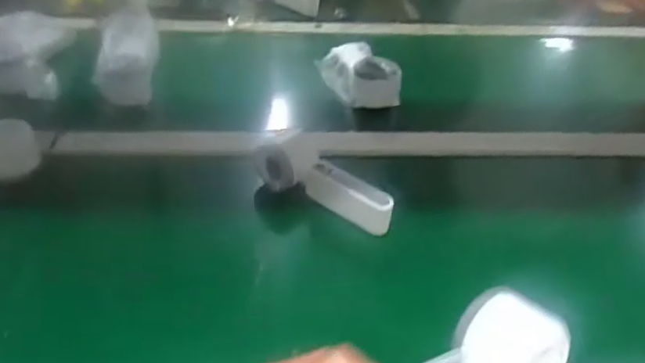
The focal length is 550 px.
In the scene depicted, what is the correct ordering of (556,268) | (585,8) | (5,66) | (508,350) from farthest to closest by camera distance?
(556,268)
(585,8)
(5,66)
(508,350)

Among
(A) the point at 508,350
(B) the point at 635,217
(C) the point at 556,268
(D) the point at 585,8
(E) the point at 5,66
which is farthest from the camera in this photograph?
(C) the point at 556,268

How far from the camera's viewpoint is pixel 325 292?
116.5 cm

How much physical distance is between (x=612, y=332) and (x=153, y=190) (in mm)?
1121

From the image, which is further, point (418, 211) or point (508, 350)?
point (418, 211)

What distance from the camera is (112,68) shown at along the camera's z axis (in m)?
0.727

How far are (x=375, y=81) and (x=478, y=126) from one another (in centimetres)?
87.3

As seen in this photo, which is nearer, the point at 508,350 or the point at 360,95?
the point at 508,350

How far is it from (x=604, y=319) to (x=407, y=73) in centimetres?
79.4

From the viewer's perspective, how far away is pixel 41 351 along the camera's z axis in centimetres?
63.8

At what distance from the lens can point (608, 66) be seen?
4.827 feet

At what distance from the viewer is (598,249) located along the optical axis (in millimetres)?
1344

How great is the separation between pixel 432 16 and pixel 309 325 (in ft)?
2.654

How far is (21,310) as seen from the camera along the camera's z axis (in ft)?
2.048

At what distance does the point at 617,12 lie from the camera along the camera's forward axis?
1.081 meters

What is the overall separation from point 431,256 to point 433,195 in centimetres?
18.1

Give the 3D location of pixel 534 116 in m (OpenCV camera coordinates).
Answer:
(0.609, -0.188, 1.586)

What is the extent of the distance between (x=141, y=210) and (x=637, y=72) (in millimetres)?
1248

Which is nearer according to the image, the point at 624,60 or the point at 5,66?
the point at 5,66

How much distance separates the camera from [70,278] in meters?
0.703

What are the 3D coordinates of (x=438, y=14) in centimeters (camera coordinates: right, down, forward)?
(29.0, -41.7, 137.7)

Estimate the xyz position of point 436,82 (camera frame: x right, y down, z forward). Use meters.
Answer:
(0.311, -0.271, 1.508)

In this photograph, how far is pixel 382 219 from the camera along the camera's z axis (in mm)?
554
